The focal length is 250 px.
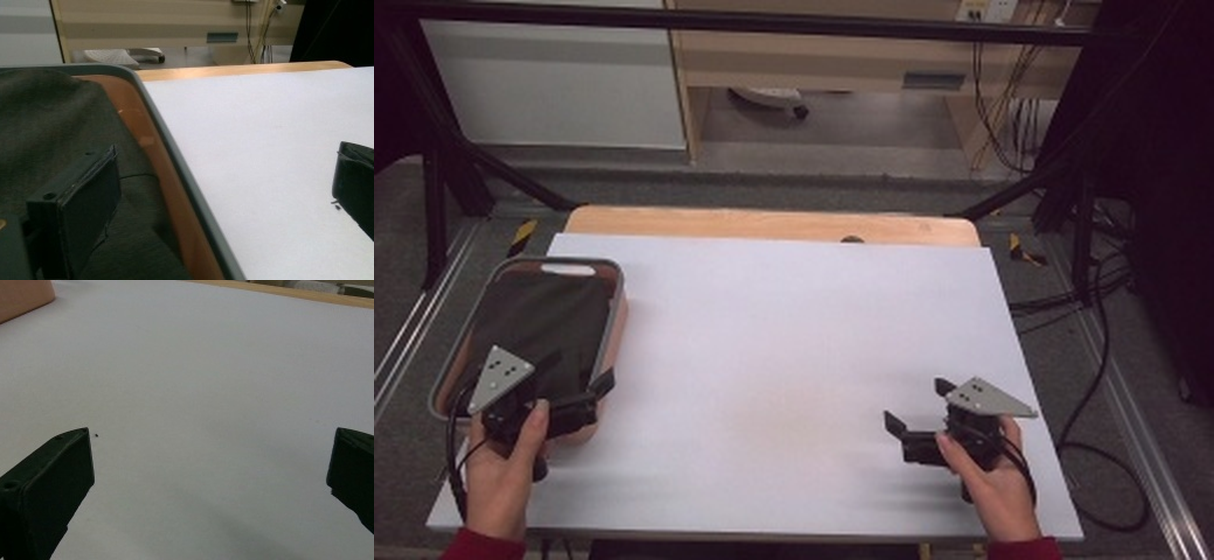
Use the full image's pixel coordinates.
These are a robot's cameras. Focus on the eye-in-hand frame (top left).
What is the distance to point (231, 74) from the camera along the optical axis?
53.9 cm

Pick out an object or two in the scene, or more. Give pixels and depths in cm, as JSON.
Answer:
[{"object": "dark cloth", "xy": [15, 140], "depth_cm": 15.8}]

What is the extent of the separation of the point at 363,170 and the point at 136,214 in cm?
10.5

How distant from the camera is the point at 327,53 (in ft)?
4.618

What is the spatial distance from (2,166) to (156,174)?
0.091m

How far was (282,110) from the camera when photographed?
1.290ft

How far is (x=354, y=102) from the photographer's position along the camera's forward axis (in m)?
0.440

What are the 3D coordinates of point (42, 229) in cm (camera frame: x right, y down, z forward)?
(-3.4, 2.1, 6.1)

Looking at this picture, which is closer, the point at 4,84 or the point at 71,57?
the point at 4,84

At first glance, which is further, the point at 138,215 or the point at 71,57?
the point at 71,57

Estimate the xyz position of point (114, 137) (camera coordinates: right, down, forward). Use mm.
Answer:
(-55, -2, 196)

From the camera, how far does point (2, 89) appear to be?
0.576 ft

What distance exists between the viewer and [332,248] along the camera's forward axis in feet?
0.686

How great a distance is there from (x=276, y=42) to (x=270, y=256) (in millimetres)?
1756

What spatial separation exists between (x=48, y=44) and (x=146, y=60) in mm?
950

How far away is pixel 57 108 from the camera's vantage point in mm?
193

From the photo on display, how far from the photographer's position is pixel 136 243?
0.119 m

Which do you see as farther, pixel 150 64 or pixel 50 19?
pixel 150 64
